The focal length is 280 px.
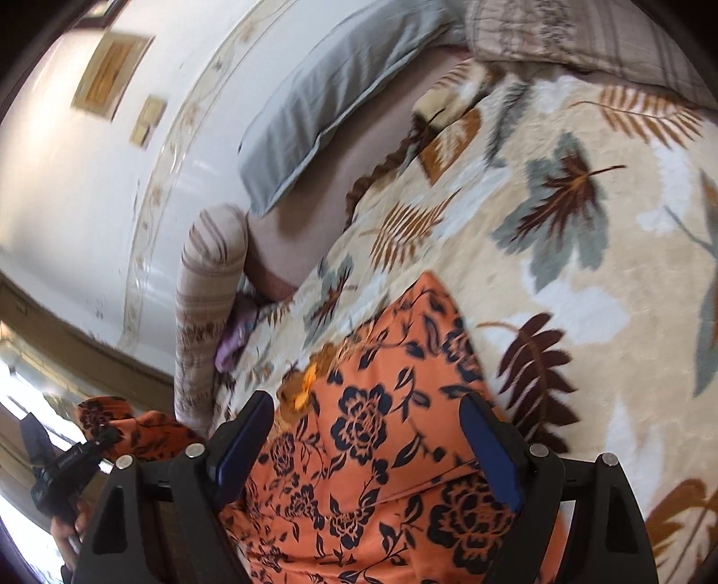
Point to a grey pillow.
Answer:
[322,103]

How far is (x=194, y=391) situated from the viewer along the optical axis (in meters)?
0.67

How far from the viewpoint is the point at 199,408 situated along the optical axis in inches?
28.69

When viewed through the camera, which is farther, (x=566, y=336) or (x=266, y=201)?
(x=266, y=201)

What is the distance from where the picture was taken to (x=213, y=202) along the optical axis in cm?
74.0

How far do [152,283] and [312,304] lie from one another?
0.85 metres

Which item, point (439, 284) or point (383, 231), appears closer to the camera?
point (439, 284)

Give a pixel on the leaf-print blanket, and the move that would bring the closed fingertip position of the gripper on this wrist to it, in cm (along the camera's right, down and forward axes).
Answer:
[583, 251], offset (16.0, -8.4, 2.2)

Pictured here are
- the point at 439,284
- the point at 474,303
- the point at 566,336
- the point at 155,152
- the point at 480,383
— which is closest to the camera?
the point at 566,336

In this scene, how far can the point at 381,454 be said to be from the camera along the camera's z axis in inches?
8.23

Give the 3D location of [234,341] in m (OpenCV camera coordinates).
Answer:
(-0.330, 0.062, 0.644)

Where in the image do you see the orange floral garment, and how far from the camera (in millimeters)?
[382, 453], 210 millimeters

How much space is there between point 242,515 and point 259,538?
0.236 ft

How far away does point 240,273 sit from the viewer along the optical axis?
0.55 metres

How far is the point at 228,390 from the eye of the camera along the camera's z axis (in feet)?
2.40

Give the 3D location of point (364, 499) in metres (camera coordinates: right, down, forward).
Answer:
(0.000, 0.156, 0.200)

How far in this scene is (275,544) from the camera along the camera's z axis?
0.900 feet

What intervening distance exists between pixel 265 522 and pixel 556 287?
470 mm

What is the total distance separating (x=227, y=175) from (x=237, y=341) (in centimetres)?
50.9

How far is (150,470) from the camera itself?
5.7cm
